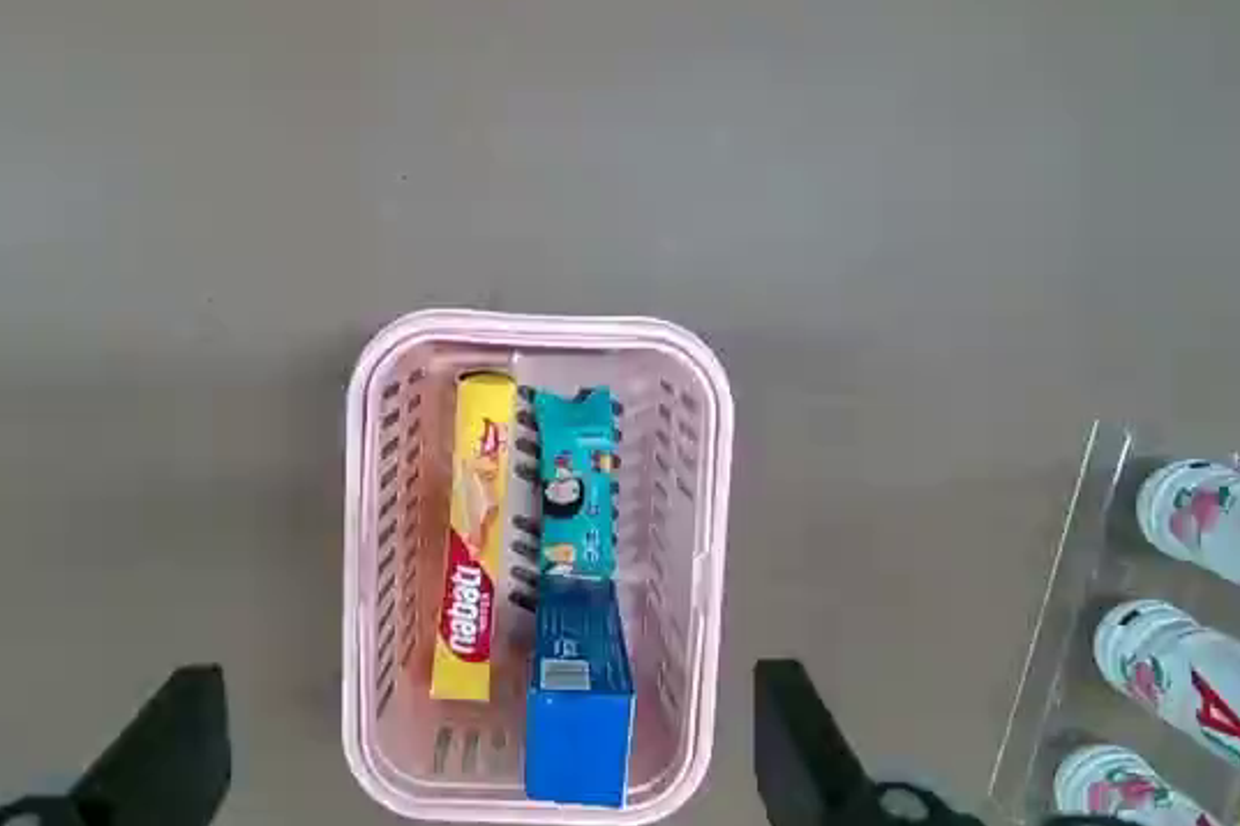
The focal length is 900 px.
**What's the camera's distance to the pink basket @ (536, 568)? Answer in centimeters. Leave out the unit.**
62.5

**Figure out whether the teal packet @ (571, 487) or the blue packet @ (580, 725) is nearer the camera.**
blue packet

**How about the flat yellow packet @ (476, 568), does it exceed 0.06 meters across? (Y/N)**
N

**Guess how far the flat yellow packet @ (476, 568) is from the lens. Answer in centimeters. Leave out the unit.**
52.5

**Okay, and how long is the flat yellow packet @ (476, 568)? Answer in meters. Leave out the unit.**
0.199

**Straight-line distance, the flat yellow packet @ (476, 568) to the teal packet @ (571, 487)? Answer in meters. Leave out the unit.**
0.089

